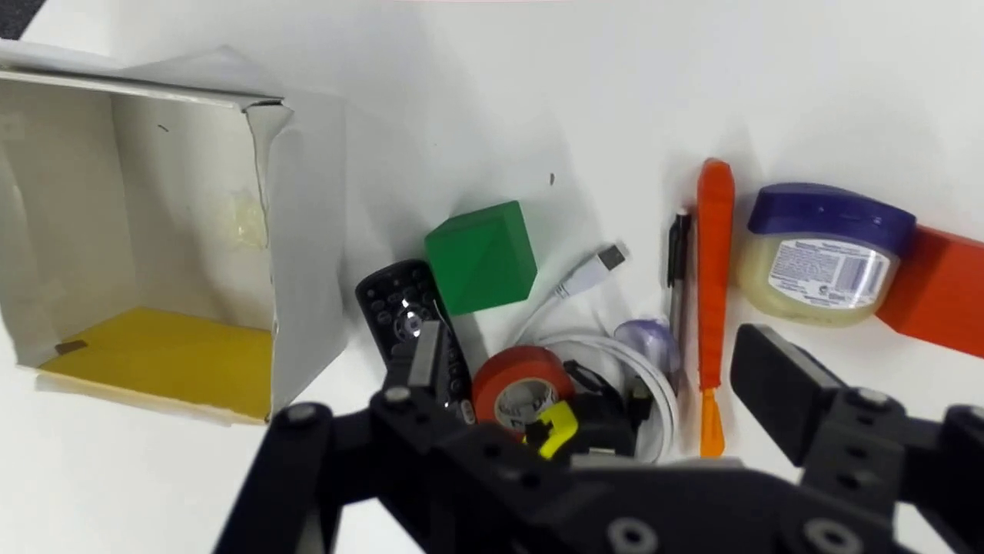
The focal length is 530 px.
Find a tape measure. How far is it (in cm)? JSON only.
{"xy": [590, 417], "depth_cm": 32.3}
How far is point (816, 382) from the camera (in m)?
0.119
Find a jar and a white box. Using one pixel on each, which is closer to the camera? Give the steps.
Jar: at (819, 269), depth ≈ 26.5 cm
White box: at (307, 255), depth ≈ 30.2 cm
Comparison: 26.5 < 30.2
Closer: jar
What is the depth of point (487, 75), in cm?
31.1
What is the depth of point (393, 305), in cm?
33.4
